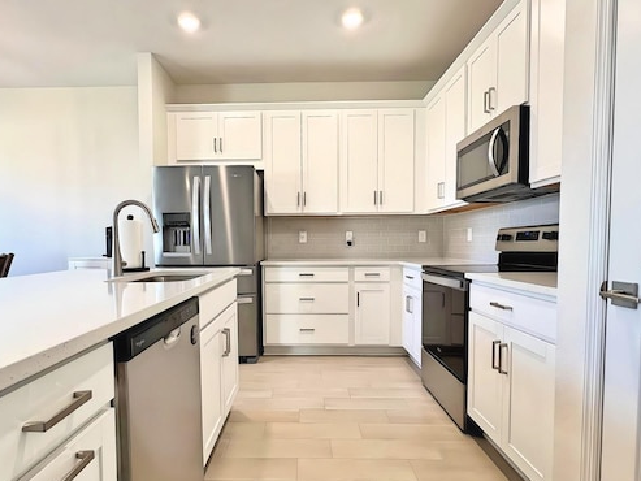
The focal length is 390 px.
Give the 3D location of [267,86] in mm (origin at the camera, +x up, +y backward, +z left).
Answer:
(1575, -4075, 562)

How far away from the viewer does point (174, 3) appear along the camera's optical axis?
2747 millimetres

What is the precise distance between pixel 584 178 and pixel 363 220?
2.90m

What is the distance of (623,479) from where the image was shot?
1.03m

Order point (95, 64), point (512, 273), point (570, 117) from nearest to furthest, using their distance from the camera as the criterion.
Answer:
point (570, 117) < point (512, 273) < point (95, 64)

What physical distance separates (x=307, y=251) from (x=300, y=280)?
62 cm

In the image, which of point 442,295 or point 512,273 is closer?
point 512,273

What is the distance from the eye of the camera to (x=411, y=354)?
10.5 feet

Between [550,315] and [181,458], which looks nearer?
[181,458]

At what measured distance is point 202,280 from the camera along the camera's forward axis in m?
1.61

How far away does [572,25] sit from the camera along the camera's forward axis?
1278 millimetres

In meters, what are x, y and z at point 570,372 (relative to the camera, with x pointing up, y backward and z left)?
(-0.41, -1.25, -0.77)

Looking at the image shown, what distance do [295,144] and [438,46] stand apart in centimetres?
146

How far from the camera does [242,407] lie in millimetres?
2413

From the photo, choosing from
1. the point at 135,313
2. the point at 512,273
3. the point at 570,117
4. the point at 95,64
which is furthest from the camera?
the point at 95,64

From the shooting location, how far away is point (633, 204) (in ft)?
3.41

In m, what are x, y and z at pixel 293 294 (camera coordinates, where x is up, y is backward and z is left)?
(-0.50, -3.51, 0.26)

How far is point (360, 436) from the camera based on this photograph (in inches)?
81.7

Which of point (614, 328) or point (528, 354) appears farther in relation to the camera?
point (528, 354)

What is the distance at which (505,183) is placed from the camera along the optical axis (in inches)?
78.5

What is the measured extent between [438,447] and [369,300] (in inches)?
64.8

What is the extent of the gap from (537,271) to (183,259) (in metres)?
2.62

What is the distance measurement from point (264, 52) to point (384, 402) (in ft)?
9.77
